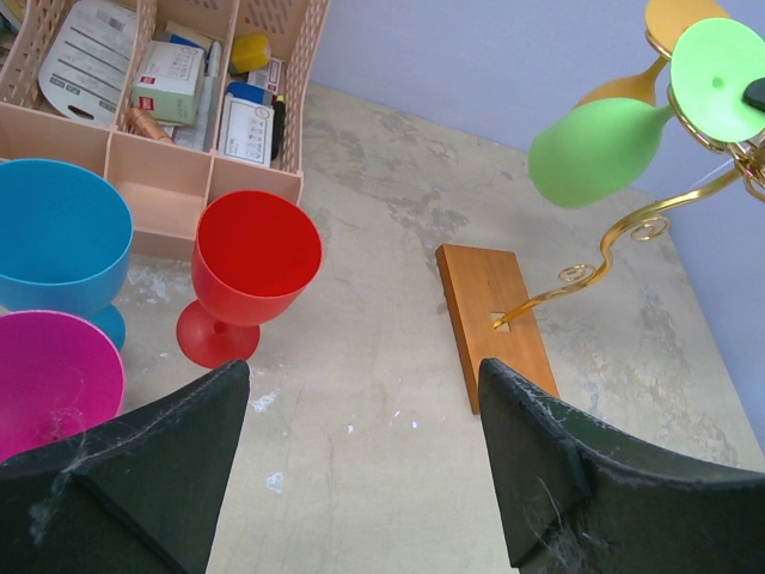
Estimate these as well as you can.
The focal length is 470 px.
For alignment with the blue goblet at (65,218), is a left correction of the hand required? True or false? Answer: True.
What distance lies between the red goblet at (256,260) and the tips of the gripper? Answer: Around 0.243 meters.
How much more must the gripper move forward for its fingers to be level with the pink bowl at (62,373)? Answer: Around 0.068 meters.
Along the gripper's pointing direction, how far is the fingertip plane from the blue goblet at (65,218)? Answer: Around 0.154 meters.
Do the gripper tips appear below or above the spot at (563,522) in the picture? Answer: Above.
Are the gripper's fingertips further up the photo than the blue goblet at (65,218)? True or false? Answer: False.
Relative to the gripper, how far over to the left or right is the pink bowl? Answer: Left by 0.185 meters.
